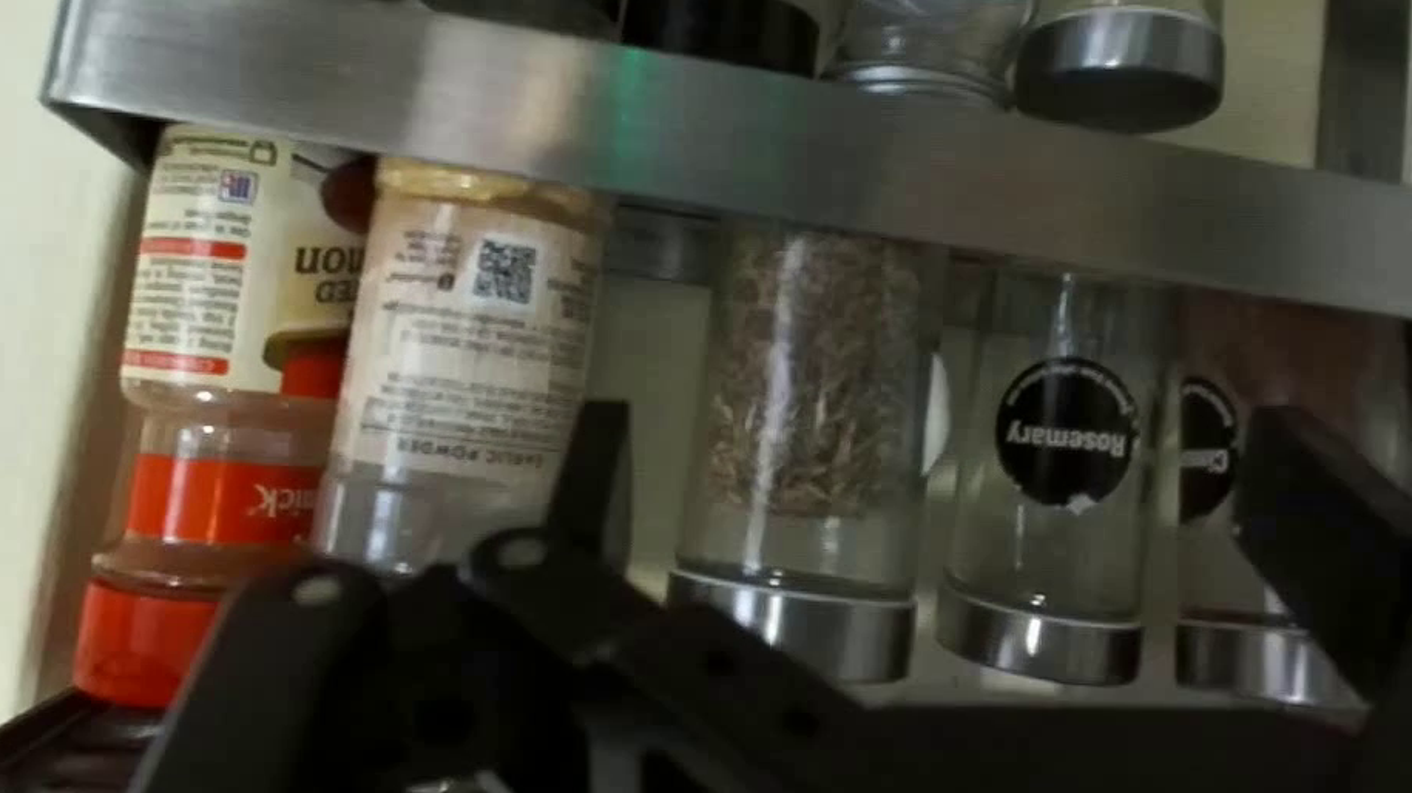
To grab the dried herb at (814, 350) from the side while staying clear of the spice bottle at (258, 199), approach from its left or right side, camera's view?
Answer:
Right.
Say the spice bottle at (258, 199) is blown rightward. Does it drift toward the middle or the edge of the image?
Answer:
The middle.
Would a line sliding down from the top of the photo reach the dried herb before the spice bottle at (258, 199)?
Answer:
No.
